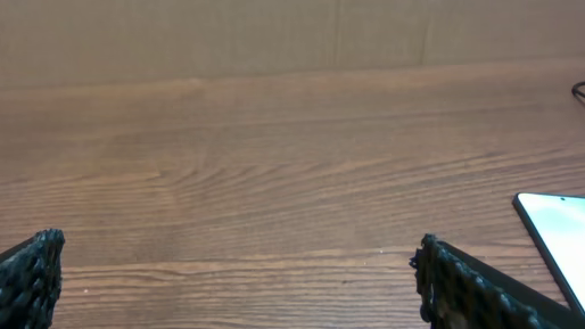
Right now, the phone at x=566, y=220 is 34 cm from the gripper tips.
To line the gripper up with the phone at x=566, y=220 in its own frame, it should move 26 cm right and 13 cm down.
